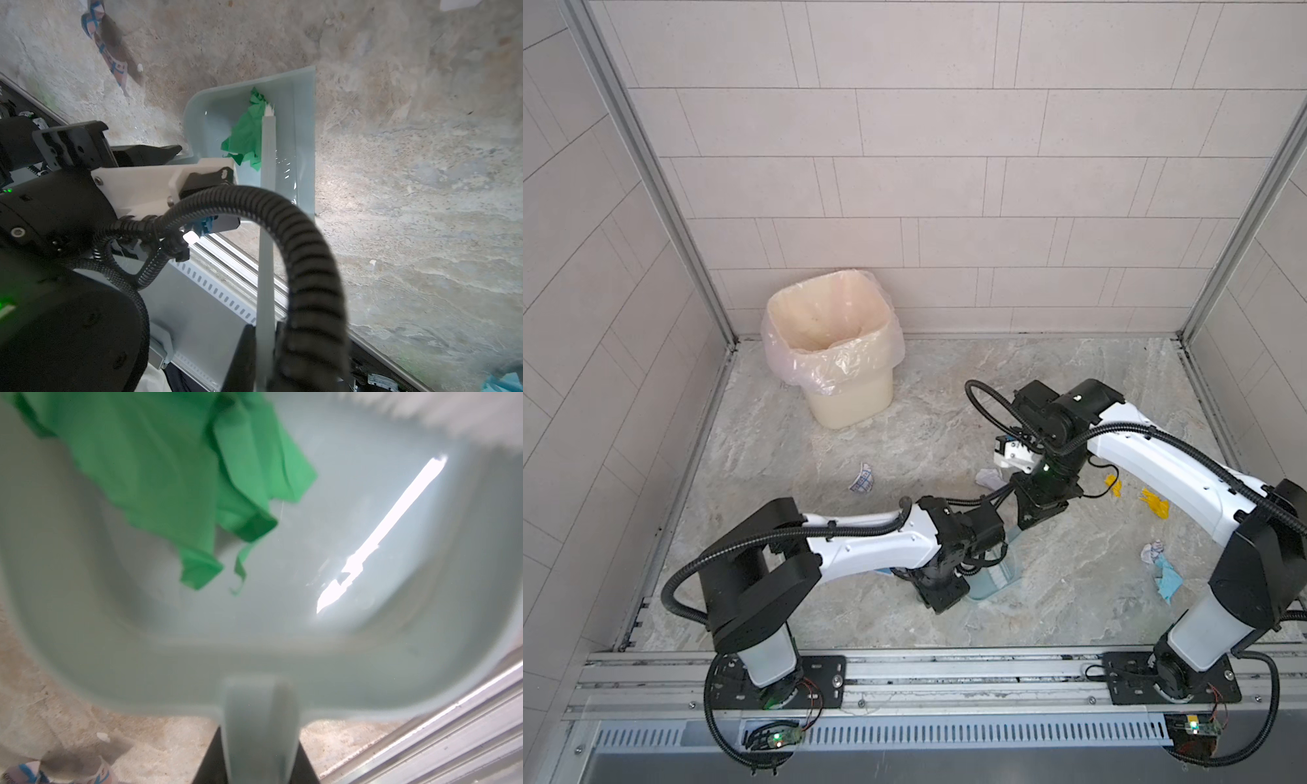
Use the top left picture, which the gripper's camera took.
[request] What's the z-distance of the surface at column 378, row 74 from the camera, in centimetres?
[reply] 16.0 cm
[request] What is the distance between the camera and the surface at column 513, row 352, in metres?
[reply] 0.203 m
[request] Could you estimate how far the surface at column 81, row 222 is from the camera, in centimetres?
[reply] 15.0 cm
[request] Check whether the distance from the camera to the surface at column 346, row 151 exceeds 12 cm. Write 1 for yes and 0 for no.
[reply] 1
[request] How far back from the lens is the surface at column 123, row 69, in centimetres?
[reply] 24.3 cm
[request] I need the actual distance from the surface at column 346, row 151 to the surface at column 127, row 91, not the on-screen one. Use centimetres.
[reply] 24.4 cm
